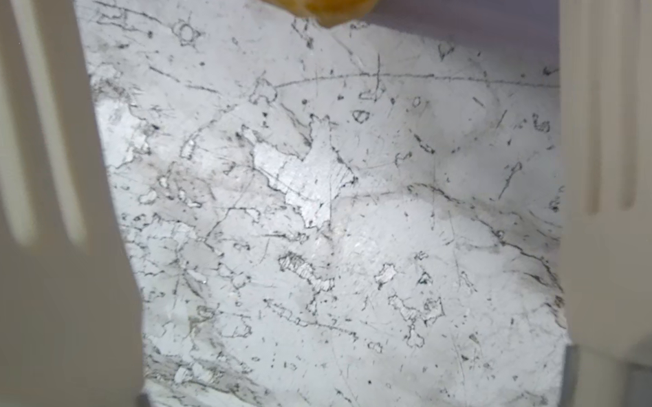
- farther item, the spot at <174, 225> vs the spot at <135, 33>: The spot at <174, 225>
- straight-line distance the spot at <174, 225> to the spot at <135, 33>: 6.0 cm
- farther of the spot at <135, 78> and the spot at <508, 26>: The spot at <135, 78>
